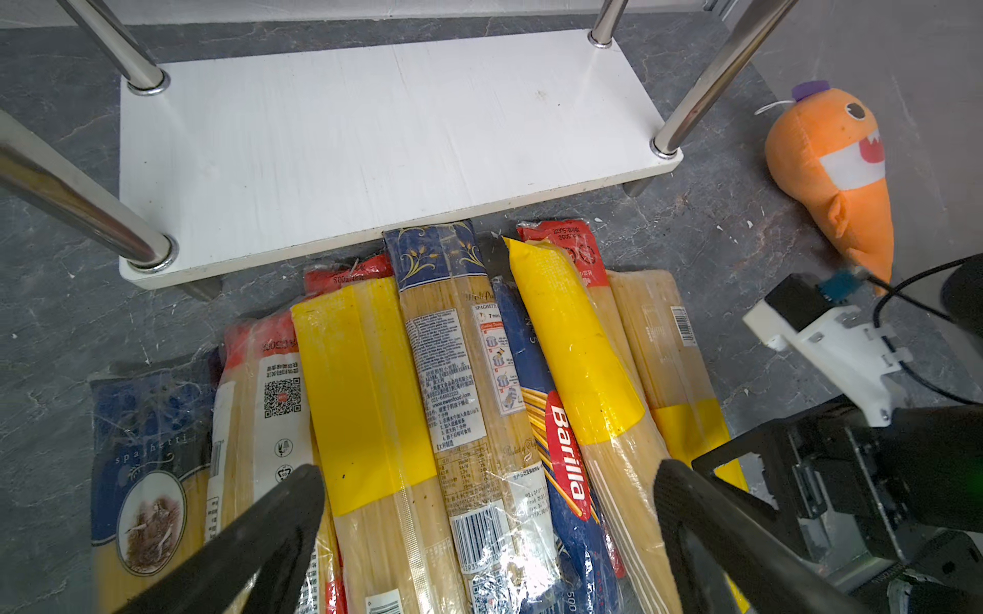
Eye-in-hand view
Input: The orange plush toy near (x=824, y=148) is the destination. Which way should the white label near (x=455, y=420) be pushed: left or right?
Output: right
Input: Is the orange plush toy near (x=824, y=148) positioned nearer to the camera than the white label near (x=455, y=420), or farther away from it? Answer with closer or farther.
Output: farther
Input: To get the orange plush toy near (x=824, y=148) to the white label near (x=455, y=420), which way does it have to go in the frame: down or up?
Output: down
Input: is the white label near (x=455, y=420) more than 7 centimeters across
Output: no
